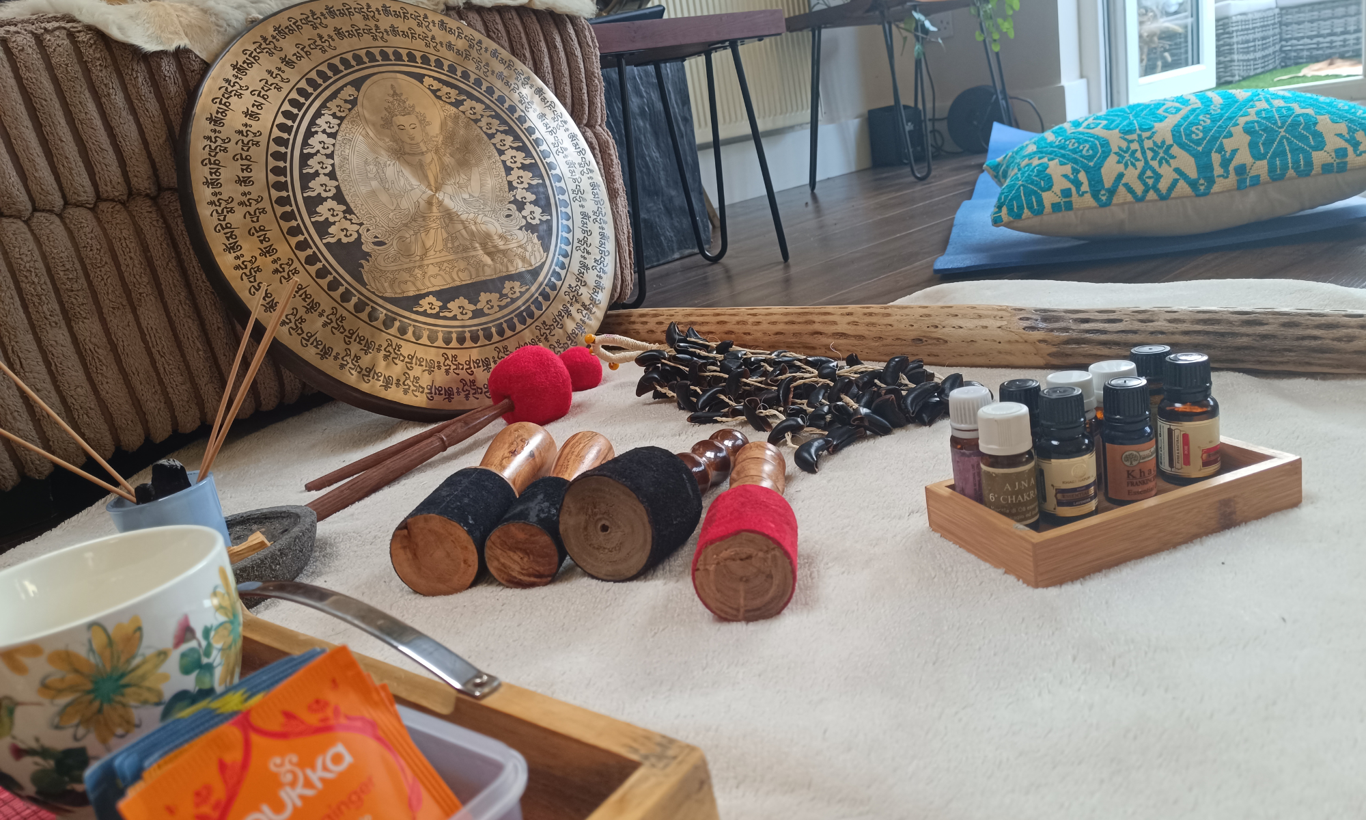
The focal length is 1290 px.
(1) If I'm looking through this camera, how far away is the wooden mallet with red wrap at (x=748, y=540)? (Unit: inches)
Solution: 23.5 inches
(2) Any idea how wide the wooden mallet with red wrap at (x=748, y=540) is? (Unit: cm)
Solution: 4.6 centimetres
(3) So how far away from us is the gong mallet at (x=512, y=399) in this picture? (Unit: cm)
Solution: 94.6 centimetres
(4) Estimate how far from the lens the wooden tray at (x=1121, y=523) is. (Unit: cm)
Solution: 60.5 centimetres
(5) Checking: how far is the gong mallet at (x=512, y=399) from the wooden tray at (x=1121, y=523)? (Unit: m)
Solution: 0.479 metres
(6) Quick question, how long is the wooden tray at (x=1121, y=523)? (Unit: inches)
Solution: 6.9 inches
